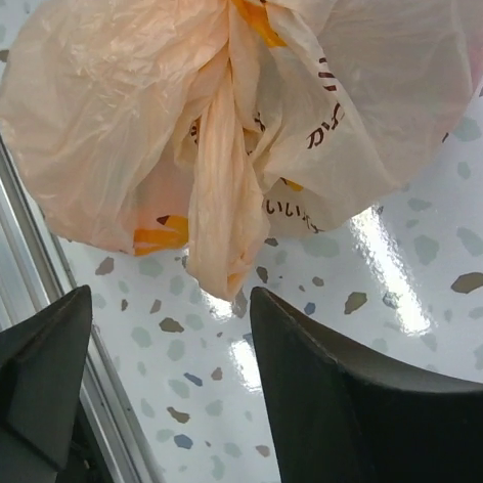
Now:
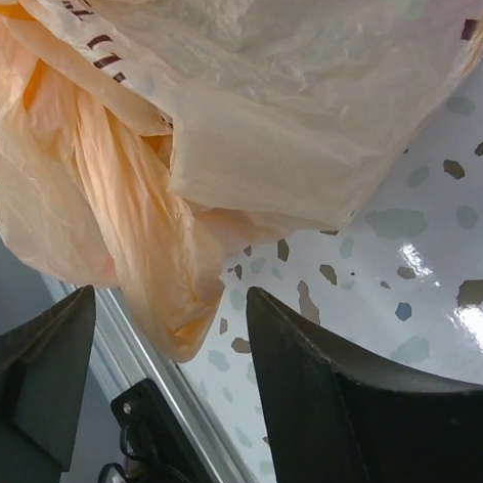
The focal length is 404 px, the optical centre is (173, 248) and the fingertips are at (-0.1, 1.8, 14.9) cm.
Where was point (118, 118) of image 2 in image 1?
[240, 111]
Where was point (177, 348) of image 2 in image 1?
[228, 294]
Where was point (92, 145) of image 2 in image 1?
[221, 121]
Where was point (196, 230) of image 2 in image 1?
[262, 207]
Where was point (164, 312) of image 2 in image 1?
[228, 261]
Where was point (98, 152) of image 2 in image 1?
[224, 128]
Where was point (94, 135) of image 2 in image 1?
[225, 115]
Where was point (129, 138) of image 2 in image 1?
[240, 127]
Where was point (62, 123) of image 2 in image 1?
[210, 93]
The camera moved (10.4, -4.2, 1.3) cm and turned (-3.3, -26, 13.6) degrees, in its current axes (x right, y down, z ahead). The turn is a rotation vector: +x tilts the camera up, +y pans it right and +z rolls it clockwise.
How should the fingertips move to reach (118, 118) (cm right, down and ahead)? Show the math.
Same point in image 1: (240, 111)
Lens distortion: small
Corrected for the turn = (240, 111) rotated by (3.3, 26, -13.6) degrees = (414, 16)
Disparity in x = 414 - 118 = 296 px
Pixels from centre = 414 - 173 = 241 px
Depth = (focal length * move right - pixels from centre * move ahead) / disparity = (404 * 10.4 - 241 * 1.3) / 296 = (4201.6 - 313.3) / 296 = 3888.3 / 296 = 13.1 cm
Right of the camera = (x - centre x) * depth / focal length = (118 - 173) * 13.1 / 404 = -1.8 cm
Down from the camera = (y - centre y) * depth / focal length = (118 - 248) * 13.1 / 404 = -4.2 cm
Offset = (right, down, depth) - fingertips = (-1.8, -4.2, 13.1) - (-0.1, 1.8, 14.9) = (-1.7, -6.0, -1.8) cm
Would the fingertips close on that exact spot? no
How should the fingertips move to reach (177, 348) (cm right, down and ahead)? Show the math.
Same point in image 1: (228, 294)
Lens distortion: small
Corrected for the turn = (228, 294) rotated by (3.3, 26, -13.6) degrees = (449, 235)
Disparity in x = 449 - 177 = 272 px
Pixels from centre = 449 - 173 = 276 px
Depth = (focal length * move right - pixels from centre * move ahead) / disparity = (404 * 10.4 - 276 * 1.3) / 272 = (4201.6 - 358.8) / 272 = 3842.8 / 272 = 14.1 cm
Right of the camera = (x - centre x) * depth / focal length = (177 - 173) * 14.1 / 404 = 0.1 cm
Down from the camera = (y - centre y) * depth / focal length = (348 - 248) * 14.1 / 404 = 3.5 cm
Offset = (right, down, depth) - fingertips = (0.1, 3.5, 14.1) - (-0.1, 1.8, 14.9) = (0.2, 1.7, -0.8) cm
Would the fingertips close on that exact spot? yes
